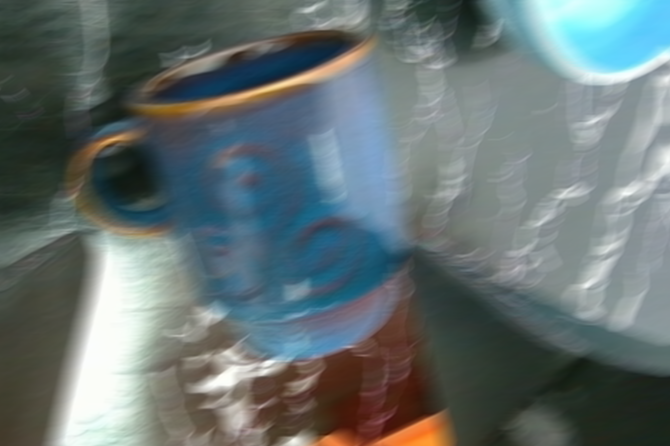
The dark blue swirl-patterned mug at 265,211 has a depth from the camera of 12.5 cm.
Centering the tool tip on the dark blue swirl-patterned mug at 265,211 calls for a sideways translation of 0.3 cm to the right.
